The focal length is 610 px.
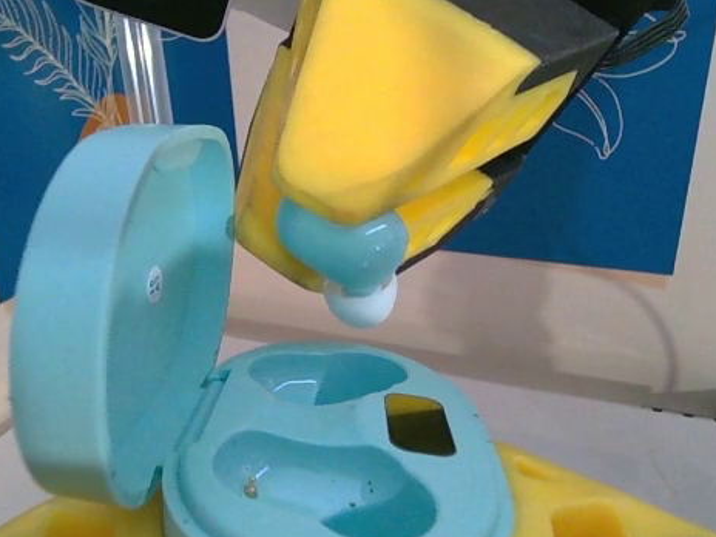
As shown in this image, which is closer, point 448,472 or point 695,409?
point 448,472

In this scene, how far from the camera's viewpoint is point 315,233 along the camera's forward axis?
0.088 meters

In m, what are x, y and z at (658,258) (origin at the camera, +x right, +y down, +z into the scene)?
(0.319, -0.011, 0.658)

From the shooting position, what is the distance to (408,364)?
0.097 metres

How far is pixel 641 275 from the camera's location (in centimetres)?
67.1

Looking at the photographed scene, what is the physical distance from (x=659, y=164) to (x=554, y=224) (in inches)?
4.72

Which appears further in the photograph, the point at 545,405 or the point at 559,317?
the point at 559,317

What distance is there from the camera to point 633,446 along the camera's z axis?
0.597 m

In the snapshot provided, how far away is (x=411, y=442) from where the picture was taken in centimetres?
7.5

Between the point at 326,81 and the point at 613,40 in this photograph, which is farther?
the point at 613,40

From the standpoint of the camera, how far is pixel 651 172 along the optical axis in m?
0.630

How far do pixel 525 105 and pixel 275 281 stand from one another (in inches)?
30.13

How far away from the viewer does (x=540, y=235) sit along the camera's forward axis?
694 mm

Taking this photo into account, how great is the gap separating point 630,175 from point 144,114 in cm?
59.9

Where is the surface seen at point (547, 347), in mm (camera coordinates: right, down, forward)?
(226, 95, 741)

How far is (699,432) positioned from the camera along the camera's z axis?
0.615 metres

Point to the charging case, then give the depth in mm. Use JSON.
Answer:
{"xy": [344, 505], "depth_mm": 69}

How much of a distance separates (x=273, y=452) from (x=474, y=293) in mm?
694
